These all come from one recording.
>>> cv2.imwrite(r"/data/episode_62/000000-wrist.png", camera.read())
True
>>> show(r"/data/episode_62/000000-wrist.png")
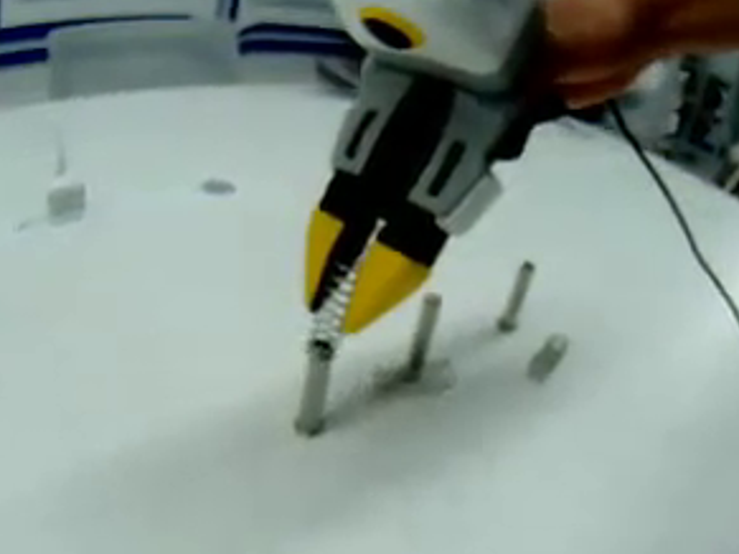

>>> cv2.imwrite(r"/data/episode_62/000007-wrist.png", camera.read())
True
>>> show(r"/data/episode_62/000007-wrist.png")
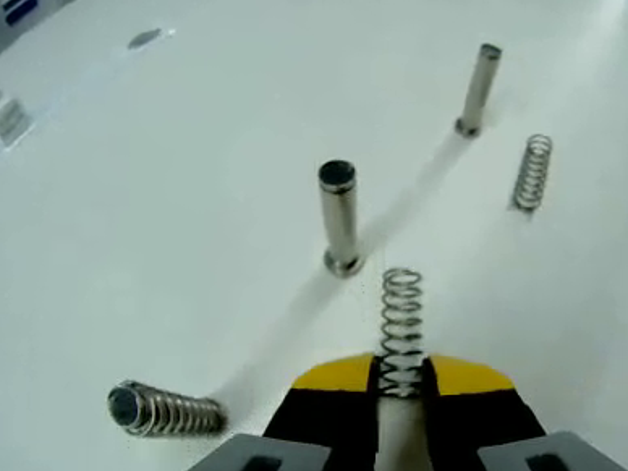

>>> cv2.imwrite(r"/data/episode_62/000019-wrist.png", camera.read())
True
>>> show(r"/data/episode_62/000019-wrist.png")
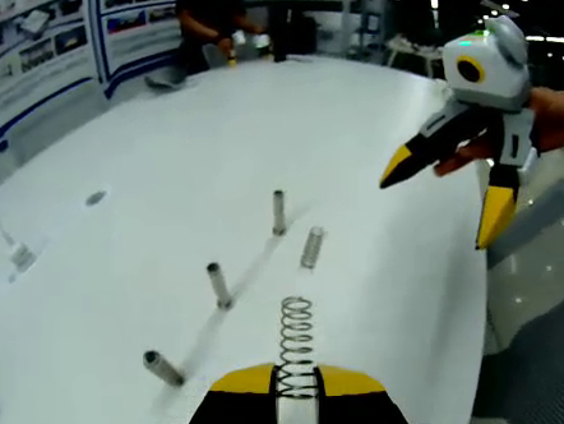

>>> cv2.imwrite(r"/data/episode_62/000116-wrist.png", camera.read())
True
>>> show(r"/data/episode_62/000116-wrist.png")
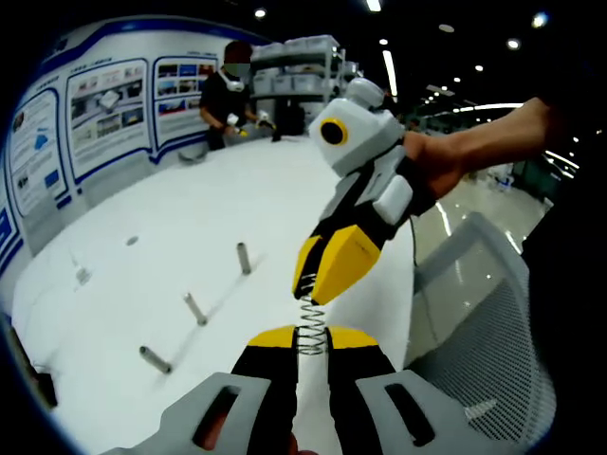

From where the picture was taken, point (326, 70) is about 162 cm away.
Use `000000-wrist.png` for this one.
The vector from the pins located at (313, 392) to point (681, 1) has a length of 29 cm.
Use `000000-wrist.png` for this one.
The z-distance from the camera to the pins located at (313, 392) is 27 cm.
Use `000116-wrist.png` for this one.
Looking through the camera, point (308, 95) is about 195 cm away.
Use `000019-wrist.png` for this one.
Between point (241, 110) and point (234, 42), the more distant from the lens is point (234, 42).
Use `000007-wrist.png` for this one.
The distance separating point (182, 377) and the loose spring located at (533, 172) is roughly 20 cm.
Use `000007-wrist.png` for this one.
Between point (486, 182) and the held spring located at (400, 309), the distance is 9 cm.
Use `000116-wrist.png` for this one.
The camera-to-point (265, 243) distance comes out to 39 cm.
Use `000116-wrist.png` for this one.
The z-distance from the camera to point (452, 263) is 27 cm.
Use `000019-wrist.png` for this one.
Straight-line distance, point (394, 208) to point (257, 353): 27 cm.
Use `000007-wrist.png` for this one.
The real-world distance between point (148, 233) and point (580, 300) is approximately 22 cm.
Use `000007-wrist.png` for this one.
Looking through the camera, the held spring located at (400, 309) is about 13 cm away.
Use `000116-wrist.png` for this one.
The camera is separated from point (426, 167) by 17 cm.
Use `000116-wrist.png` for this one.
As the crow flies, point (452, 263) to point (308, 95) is 236 cm.
